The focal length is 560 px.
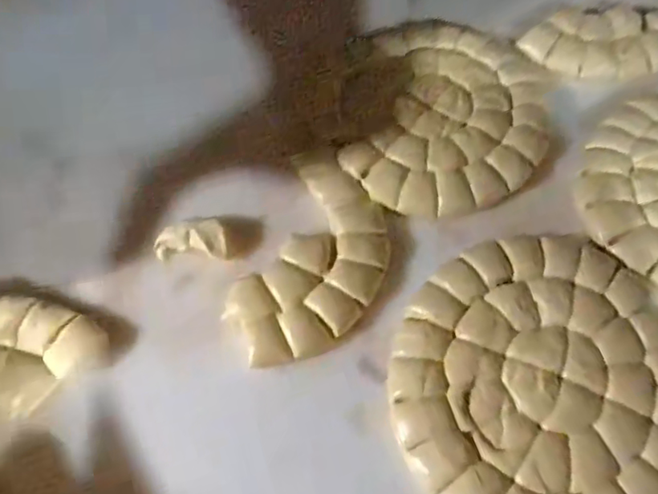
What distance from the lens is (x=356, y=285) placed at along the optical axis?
54.5 cm

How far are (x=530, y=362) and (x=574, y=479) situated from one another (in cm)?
10.0

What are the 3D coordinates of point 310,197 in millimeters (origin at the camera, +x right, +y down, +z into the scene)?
(-19, -52, 595)

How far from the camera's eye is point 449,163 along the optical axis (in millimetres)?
601

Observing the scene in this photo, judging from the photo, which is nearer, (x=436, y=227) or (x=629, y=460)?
(x=629, y=460)

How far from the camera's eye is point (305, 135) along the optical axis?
24.51 inches

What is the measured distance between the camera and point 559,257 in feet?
1.834

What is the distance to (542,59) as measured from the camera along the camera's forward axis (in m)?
0.679

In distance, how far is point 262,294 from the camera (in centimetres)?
54.3

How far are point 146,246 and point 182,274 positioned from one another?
5.2 centimetres

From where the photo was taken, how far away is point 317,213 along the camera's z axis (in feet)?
1.928

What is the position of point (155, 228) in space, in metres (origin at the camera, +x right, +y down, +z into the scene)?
(-0.184, -0.019, 0.596)

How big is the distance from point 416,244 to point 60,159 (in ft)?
1.357

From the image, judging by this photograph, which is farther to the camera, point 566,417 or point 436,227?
point 436,227

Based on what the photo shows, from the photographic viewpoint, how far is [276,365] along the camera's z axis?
52.2 cm

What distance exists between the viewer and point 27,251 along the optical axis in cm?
58.1

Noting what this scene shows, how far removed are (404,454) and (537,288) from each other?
0.656ft

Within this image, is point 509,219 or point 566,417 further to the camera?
point 509,219

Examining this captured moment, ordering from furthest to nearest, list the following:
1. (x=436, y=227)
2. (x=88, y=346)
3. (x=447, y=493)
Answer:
(x=436, y=227) → (x=88, y=346) → (x=447, y=493)

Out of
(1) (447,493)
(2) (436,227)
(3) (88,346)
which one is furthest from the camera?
(2) (436,227)

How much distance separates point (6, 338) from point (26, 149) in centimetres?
23.7

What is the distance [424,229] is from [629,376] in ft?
0.758

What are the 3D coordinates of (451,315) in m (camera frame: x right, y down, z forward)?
(0.116, 0.065, 0.530)
